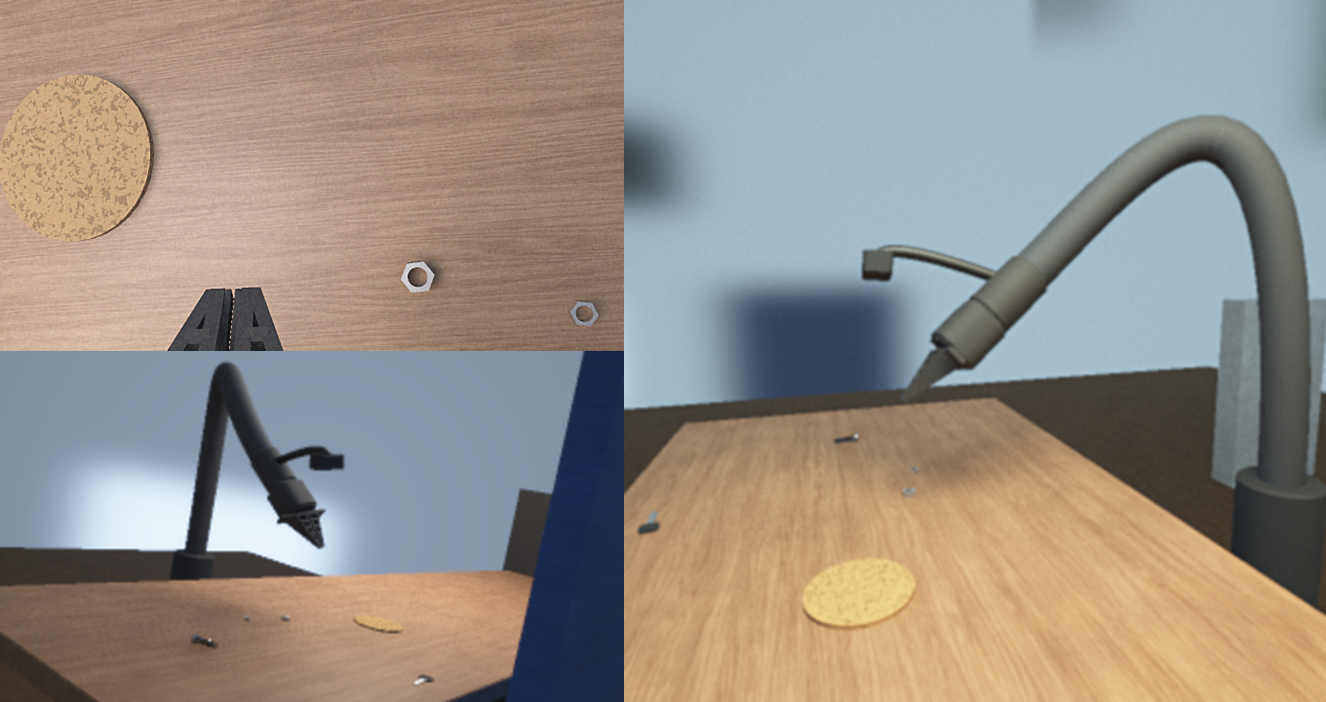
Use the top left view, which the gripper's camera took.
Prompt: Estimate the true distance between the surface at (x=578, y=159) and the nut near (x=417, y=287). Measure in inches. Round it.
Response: 4 in

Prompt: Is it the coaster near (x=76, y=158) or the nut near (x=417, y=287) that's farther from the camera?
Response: The coaster

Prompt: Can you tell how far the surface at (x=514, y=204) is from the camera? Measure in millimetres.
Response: 233 mm

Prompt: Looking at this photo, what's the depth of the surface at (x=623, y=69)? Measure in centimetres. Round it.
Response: 23 cm

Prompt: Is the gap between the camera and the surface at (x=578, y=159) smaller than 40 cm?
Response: Yes

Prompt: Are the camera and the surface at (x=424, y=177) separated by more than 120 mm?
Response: Yes

